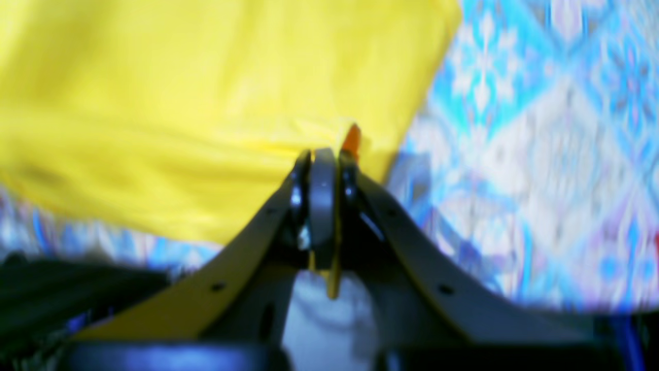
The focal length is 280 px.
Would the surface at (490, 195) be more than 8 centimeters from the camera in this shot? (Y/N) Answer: Y
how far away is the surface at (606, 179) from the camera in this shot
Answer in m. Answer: Close to 0.205 meters.
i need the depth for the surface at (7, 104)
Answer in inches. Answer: Close to 7.1 inches.
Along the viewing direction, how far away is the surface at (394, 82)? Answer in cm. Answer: The surface at (394, 82) sits about 19.9 centimeters away.
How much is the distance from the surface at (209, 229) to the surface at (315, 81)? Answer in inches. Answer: Straight line: 4.8 inches.
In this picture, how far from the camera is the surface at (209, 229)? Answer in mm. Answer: It's 179 millimeters away.
